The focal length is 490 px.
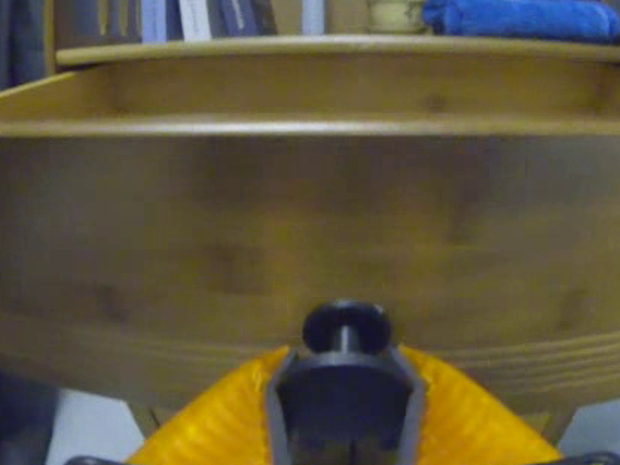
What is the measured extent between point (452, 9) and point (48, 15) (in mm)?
365

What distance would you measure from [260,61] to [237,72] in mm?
21

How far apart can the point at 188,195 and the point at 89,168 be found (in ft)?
0.111

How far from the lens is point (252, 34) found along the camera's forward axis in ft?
1.684

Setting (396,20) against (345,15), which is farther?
(345,15)

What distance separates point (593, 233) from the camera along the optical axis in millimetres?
135

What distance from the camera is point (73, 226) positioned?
15.0cm

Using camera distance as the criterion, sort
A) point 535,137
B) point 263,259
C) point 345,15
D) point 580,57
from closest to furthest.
point 535,137, point 263,259, point 580,57, point 345,15

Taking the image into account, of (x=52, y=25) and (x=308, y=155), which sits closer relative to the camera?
(x=308, y=155)

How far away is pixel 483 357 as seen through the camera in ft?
0.519

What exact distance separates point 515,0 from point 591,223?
0.340 metres

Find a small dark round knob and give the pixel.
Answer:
(345, 326)

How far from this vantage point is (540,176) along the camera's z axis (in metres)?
0.128

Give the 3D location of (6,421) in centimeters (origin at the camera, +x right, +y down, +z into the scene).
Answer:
(-58.4, 44.4, 73.8)

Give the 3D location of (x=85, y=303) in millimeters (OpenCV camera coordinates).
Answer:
(-82, 32, 164)

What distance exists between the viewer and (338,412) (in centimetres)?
11.9

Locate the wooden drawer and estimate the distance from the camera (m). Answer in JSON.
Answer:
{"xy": [348, 233], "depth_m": 0.141}

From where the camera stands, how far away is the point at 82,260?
0.510 ft

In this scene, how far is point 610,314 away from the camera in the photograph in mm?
149
